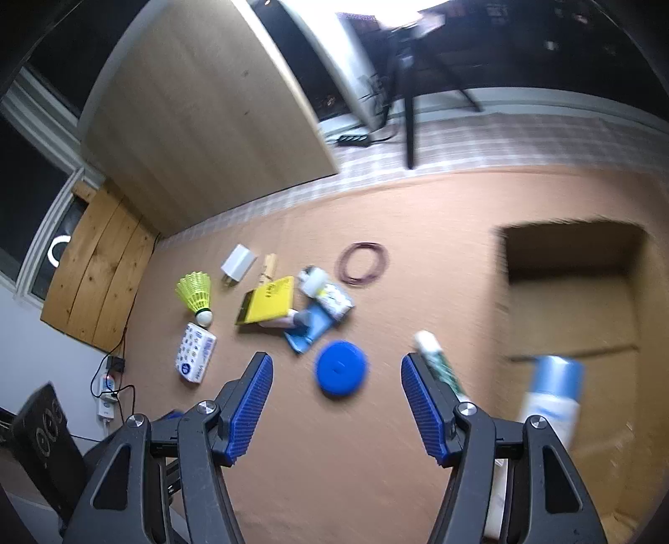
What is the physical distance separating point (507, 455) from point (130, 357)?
71.0 centimetres

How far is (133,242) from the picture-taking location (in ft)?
1.92

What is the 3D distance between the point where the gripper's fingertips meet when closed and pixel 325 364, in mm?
111

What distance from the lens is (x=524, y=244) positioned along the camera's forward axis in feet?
0.54

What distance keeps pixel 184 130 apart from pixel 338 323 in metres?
0.41

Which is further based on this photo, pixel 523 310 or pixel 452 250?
pixel 452 250

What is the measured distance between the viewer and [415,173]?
30.2cm

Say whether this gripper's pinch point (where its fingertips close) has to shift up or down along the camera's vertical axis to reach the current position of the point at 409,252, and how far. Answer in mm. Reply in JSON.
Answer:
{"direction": "up", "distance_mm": 77}

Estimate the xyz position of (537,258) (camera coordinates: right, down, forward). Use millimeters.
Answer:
(172, -28, 170)

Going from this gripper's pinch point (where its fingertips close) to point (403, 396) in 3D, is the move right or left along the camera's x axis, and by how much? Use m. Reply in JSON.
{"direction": "right", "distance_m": 0.057}

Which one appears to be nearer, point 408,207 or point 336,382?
point 336,382

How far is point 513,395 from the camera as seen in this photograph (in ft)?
0.51

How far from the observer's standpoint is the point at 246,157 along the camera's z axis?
36.9 centimetres

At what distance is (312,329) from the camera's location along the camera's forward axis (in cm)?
26.6

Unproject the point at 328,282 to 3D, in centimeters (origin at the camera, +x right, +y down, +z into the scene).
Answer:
(-0.7, -0.9, 27.5)

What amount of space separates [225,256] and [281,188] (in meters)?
0.15

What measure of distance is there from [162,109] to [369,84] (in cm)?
35.2

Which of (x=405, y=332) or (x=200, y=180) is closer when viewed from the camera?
(x=405, y=332)

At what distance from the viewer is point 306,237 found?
1.106 feet

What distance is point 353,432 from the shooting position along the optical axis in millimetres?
209

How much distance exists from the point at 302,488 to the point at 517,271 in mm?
291

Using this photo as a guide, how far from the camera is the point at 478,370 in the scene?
18.4 cm

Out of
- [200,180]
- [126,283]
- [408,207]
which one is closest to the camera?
[408,207]

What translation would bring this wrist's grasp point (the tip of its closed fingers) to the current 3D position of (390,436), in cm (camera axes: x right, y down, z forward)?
(4.6, 8.8, 6.4)

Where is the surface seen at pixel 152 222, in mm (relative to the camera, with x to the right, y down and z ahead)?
(-508, -188, 567)

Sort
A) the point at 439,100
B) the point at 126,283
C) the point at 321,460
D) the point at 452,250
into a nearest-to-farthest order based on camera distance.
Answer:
1. the point at 321,460
2. the point at 452,250
3. the point at 439,100
4. the point at 126,283

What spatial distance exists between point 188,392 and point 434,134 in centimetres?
54.3
